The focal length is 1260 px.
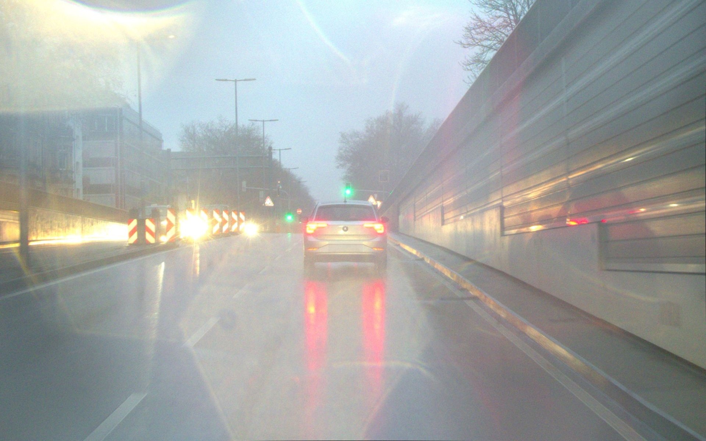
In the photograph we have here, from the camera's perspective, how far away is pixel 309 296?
80.1ft

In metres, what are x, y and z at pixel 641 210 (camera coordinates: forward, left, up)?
(11.72, -2.70, 0.05)

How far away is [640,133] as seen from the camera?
11.7 metres

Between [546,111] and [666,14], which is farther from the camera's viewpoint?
[546,111]

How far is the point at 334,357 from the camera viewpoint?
24372mm

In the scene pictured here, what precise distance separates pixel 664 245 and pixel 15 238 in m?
45.3

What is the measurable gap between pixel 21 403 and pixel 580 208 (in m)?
7.78

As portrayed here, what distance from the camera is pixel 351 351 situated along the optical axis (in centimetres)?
2437

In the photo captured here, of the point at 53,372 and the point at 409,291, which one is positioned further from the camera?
the point at 409,291

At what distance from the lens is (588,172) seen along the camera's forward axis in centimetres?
1413

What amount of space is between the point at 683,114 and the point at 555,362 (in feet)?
8.41

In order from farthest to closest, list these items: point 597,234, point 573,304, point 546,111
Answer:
1. point 546,111
2. point 573,304
3. point 597,234

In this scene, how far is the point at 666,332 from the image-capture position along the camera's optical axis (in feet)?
34.8

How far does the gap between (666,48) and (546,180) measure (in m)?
6.76

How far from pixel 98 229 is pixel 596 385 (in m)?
28.1

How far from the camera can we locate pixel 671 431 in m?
7.90

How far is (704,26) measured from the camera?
9.29 m

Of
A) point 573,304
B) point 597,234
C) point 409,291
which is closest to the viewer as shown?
point 597,234

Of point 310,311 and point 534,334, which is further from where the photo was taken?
point 310,311

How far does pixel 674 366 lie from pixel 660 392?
1.06 m

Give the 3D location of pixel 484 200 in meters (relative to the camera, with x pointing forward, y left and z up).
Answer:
(25.24, -2.68, 0.30)

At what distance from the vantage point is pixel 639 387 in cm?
917

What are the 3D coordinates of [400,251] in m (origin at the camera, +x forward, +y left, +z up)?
(24.45, -0.96, -0.69)
